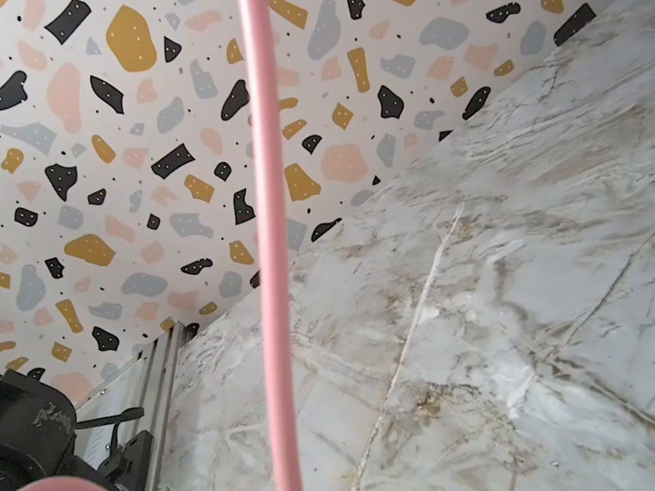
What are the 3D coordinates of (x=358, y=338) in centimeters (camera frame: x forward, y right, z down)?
(41.3, 2.5, 7.4)

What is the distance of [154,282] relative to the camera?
683 millimetres

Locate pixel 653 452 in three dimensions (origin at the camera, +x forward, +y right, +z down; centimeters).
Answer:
(22.2, 14.2, 8.5)

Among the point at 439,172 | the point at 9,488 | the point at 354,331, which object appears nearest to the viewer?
the point at 9,488

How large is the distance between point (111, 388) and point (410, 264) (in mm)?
467

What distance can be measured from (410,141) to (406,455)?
1.525 feet

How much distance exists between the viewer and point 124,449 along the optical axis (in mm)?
494

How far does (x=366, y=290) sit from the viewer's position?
46.5cm

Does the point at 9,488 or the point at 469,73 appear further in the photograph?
the point at 469,73

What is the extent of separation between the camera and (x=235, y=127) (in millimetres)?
640

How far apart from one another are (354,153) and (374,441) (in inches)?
16.78

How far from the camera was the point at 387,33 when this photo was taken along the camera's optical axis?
639 millimetres

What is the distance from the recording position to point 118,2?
57.8 centimetres

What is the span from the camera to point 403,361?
0.362 meters

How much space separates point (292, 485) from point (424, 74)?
63.7 centimetres

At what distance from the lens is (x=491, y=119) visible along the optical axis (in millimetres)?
572

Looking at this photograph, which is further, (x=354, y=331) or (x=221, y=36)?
(x=221, y=36)
